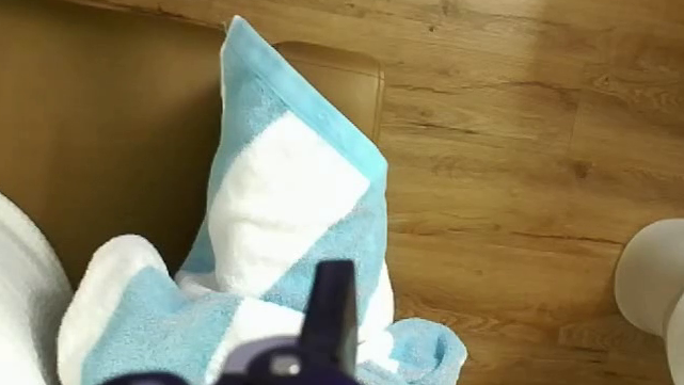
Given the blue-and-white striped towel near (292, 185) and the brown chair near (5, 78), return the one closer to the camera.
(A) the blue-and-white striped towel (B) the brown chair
(A)
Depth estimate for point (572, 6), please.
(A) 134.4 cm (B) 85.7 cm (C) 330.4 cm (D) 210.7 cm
(A)
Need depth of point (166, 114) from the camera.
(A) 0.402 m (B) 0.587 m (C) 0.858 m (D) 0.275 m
(C)
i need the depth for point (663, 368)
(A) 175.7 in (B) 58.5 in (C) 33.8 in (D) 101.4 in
(B)
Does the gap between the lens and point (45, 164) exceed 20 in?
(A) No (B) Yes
(B)
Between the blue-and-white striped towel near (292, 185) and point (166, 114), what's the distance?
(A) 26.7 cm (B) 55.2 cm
(A)
